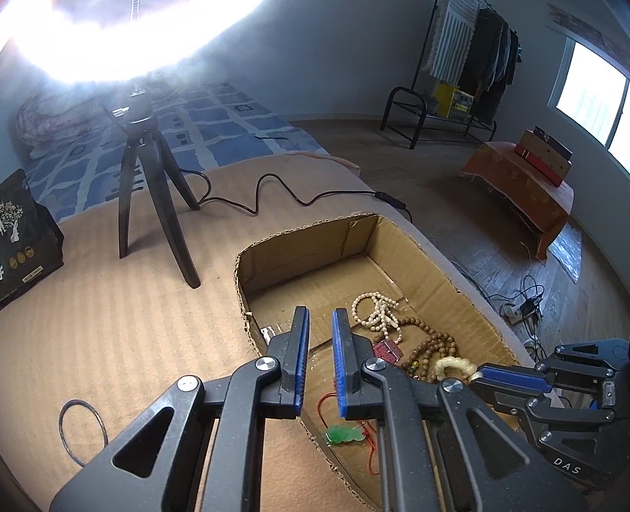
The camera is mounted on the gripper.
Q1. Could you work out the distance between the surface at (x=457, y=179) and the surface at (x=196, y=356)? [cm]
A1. about 156.6 cm

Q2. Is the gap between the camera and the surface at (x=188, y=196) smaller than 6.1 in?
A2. nope

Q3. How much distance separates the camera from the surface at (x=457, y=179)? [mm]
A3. about 1300 mm

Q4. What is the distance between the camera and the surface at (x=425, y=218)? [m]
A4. about 0.968 m

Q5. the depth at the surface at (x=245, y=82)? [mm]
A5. about 1184 mm

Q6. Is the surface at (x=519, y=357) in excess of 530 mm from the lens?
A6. nope

